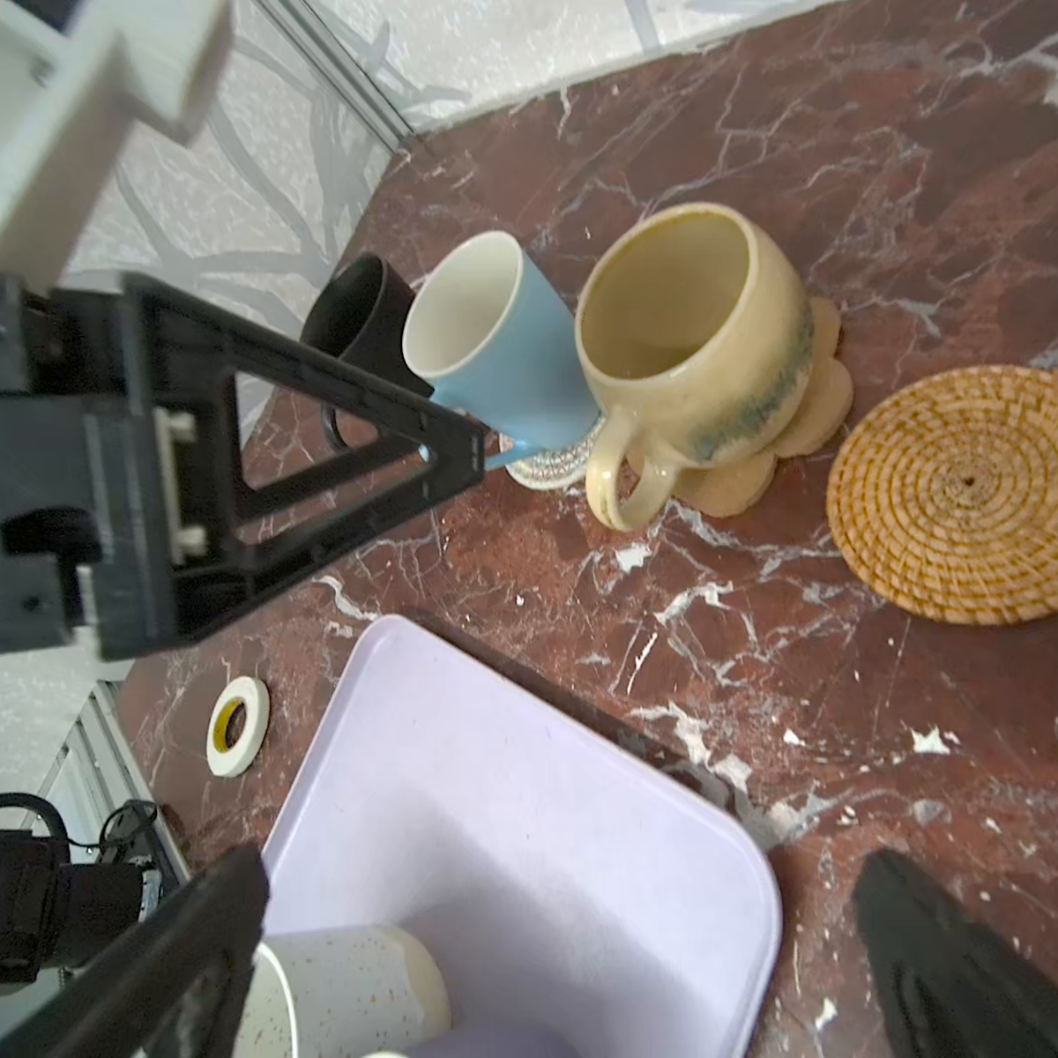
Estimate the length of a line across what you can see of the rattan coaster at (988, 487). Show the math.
True size ≈ 10.4 cm
Edge pixels: (987, 367), (987, 623)
Size in pixels = 623 - 367 = 256 px
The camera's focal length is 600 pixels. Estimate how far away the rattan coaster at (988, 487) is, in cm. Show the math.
Depth = focal length × true size / size in pixels = 600 × 10.4 / 256 = 24.4 cm
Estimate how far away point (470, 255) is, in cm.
33.4
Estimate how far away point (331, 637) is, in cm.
46.8
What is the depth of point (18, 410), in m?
0.109
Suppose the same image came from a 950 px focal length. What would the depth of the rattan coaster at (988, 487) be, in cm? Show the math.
Depth = focal length × true size / size in pixels = 950 × 10.4 / 256 = 38.6 cm
